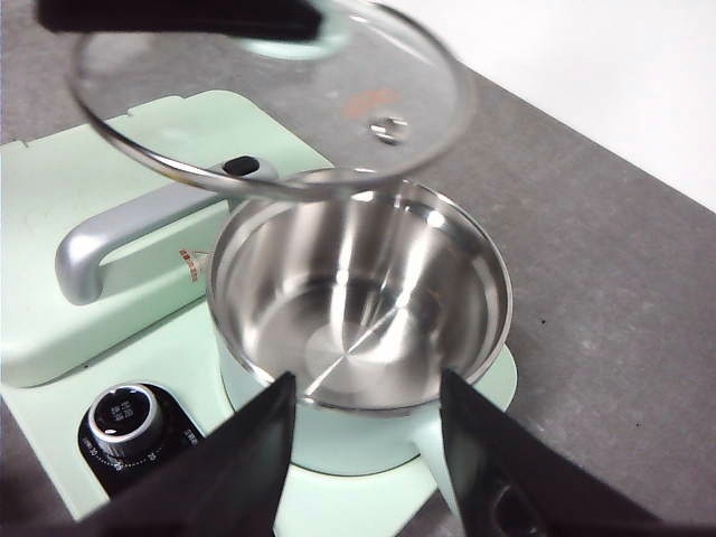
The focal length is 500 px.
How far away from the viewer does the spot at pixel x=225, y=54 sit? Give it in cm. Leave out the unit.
64
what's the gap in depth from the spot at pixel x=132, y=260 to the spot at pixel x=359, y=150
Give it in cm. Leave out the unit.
26
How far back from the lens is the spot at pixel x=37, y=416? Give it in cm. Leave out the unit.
27
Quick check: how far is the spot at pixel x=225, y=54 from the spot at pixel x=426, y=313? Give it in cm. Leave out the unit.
49
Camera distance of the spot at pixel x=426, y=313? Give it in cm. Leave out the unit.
32
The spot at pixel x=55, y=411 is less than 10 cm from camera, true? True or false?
false
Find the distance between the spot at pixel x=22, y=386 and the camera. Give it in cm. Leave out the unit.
28
